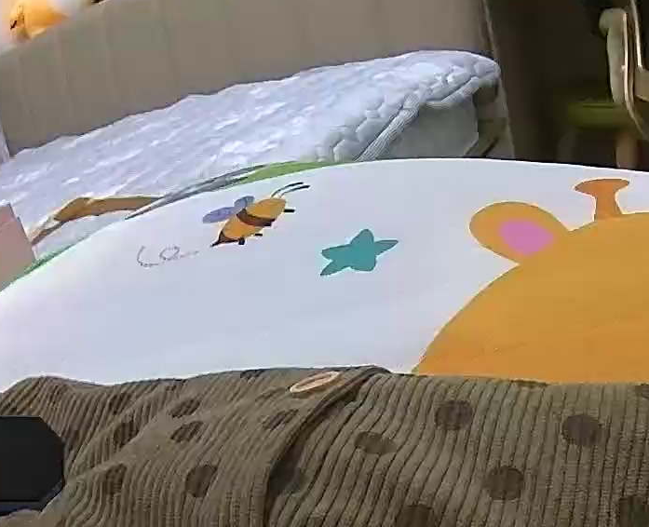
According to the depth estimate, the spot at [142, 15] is 1.61 m from the camera.
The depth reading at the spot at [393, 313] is 0.31 m.
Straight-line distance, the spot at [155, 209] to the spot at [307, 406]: 0.41 m.
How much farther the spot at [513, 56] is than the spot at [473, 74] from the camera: 0.26 m.
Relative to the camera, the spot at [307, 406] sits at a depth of 0.17 m.
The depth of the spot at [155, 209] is 0.55 m.
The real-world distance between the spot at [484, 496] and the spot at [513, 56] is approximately 1.42 m.
